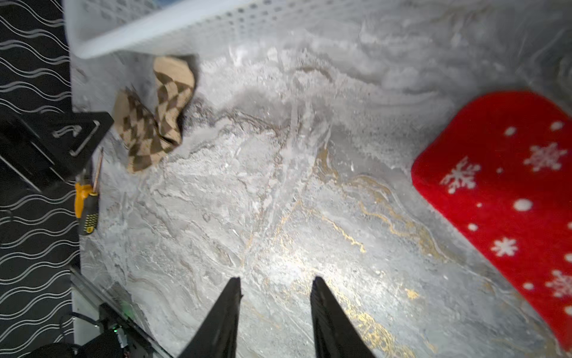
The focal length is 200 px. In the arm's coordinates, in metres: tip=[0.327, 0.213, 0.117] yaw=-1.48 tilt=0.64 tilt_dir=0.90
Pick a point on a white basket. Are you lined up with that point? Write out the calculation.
White basket: at (104, 16)
Where the gripper would land if lowered vertically: (333, 230)
Offset right in the picture ≈ -0.237 m
Offset up in the picture ≈ 0.209 m
Picture right, in the arm's axes = (cos(yaw), sin(yaw)) = (cos(-1.48), sin(-1.48)) = (0.091, -0.996)
Picture up, in the arm's axes = (-sin(yaw), cos(yaw)) = (0.996, 0.091)
Move = offset right × picture right + offset up × picture up = -0.237 × (0.091, -0.996) + 0.209 × (0.996, 0.091) = (0.187, 0.255) m
New position = tip + move = (0.327, 0.213) + (0.187, 0.255) = (0.514, 0.468) m
Length of the move = √(0.187² + 0.255²) = 0.316 m
Lined up (within 0.02 m)? 0.316 ≥ 0.02, so no
